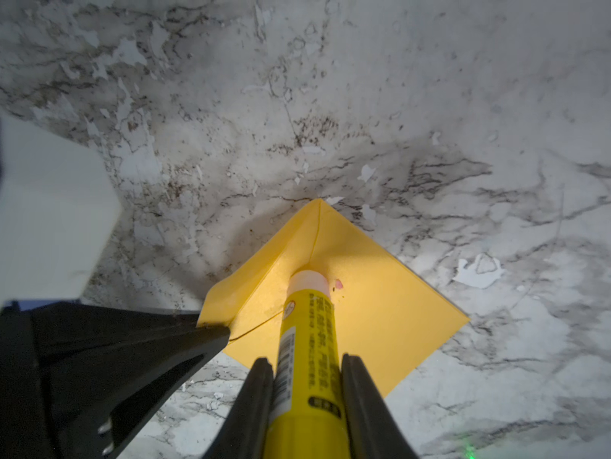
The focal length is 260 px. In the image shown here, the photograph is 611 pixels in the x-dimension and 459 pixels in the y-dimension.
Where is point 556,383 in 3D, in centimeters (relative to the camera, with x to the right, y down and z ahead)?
(15.9, 9.1, 16.6)

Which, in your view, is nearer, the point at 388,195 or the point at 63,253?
the point at 63,253

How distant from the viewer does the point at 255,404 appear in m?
0.062

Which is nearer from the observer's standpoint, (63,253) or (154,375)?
(63,253)

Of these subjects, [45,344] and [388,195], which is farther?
[388,195]

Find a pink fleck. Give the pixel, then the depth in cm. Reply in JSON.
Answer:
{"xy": [340, 284], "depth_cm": 13.6}

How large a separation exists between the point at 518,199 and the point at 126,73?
0.200 m

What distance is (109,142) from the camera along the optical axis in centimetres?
12.8

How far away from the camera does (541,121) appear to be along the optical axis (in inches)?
4.74

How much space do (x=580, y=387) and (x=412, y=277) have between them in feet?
0.460

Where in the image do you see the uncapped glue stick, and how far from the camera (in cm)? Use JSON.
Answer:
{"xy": [307, 318], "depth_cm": 9.2}

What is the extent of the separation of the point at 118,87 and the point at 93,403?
12.4 centimetres

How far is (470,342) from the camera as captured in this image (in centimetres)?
15.8

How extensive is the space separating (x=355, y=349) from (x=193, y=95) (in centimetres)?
15.2

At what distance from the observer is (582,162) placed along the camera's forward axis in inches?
4.94

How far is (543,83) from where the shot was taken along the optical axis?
0.380 feet

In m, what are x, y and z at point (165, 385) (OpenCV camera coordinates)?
(-0.065, 0.068, 0.118)

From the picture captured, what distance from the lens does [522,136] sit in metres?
0.123

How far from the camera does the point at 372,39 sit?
0.112 m
